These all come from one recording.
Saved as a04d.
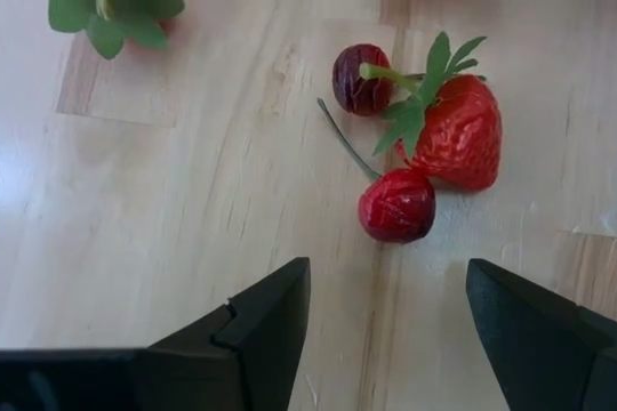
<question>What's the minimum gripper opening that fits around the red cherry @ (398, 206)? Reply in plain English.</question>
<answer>I'd estimate 23 millimetres.</answer>
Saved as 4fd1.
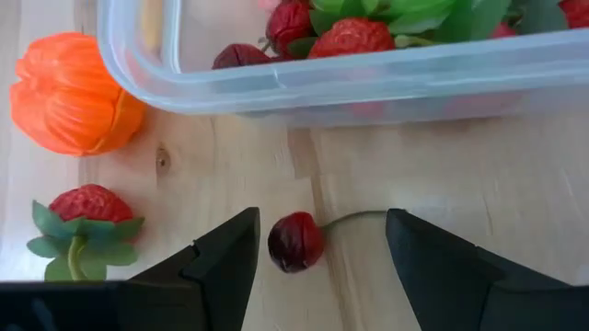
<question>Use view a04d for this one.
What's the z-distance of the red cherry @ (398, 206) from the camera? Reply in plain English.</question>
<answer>The camera is 106 millimetres from the red cherry @ (398, 206).</answer>
